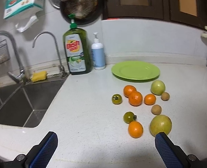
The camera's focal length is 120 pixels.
Operator: Between the white counter at (79, 122) and the steel sink at (8, 103), how far is it?
Robot: 0.493 metres
Operator: Between the green apple at (157, 87) and the steel sink at (8, 103), which is at greater depth?
Robot: The steel sink
Operator: How far is the large yellow-green fruit at (160, 124) from where the picture was taken?
Robot: 0.207 metres
Operator: What distance separates the empty green plate at (135, 70) from the dish soap bottle at (77, 53)?
Robot: 0.282 metres
Operator: Distance of the white counter at (79, 122) from the lens?
Robot: 0.291 metres
Operator: In terms of distance to the camera, which is greater: the surface at (125, 96) or the empty green plate at (135, 70)?
Robot: The empty green plate at (135, 70)
Operator: Which of these two is further from the camera: the pump bottle at (98, 55), the surface at (124, 167)?
Robot: The pump bottle at (98, 55)
